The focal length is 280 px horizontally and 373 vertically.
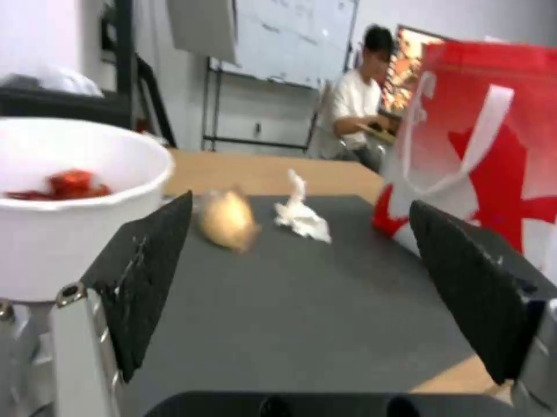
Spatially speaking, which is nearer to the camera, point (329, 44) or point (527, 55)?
point (527, 55)

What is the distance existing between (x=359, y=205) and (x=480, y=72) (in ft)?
1.172

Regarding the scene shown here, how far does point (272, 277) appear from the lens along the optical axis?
0.397m

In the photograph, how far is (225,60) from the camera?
5.692ft

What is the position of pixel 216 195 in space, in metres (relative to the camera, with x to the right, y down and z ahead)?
(-0.094, -0.017, 0.433)

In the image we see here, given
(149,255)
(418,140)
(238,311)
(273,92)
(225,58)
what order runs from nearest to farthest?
(149,255), (238,311), (418,140), (225,58), (273,92)

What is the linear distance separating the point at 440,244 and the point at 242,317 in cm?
25.7

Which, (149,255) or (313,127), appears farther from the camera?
(313,127)

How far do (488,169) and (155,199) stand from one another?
42.5 cm

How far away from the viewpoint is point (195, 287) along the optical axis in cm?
34.8

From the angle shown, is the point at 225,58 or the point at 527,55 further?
the point at 225,58

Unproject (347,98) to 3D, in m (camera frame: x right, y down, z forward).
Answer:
(0.535, -0.646, 2.158)

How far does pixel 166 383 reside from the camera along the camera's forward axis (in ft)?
0.814

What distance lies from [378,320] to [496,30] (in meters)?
5.151

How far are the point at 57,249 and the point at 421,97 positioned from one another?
48.7 centimetres

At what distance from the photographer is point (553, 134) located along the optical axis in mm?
333

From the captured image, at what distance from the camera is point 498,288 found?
0.081m

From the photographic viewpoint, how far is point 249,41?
9.038ft

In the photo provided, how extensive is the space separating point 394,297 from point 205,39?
1.691 m

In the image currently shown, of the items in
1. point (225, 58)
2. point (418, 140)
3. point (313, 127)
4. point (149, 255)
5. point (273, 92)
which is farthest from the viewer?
point (273, 92)

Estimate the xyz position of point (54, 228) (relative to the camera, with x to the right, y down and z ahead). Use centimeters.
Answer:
(-20.3, 1.2, 25.5)

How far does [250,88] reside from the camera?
119.31 inches

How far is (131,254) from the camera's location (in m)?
0.083
